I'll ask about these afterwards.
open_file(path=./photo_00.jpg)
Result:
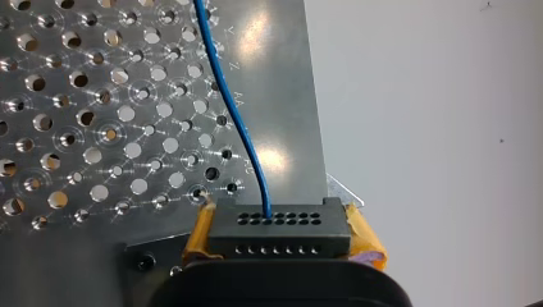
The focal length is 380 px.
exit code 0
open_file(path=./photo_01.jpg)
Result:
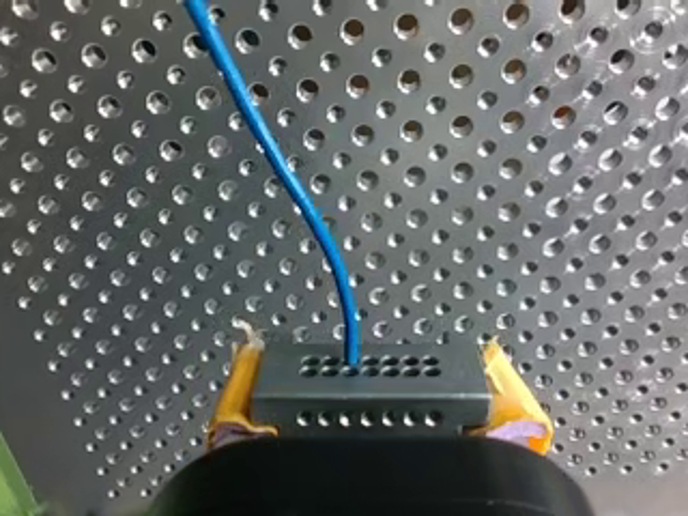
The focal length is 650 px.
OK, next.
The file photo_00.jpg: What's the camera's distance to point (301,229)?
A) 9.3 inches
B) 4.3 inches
B) 4.3 inches
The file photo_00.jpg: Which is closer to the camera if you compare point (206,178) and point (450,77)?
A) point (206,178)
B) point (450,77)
A) point (206,178)
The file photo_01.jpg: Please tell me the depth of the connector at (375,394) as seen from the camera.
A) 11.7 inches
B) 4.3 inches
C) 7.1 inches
B) 4.3 inches
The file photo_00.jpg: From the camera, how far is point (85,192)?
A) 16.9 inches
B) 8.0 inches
B) 8.0 inches
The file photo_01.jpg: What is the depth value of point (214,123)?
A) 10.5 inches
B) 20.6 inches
A) 10.5 inches
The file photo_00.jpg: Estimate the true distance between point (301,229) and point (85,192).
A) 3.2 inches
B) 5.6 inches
B) 5.6 inches
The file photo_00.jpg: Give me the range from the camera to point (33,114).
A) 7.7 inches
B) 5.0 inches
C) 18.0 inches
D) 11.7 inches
A) 7.7 inches
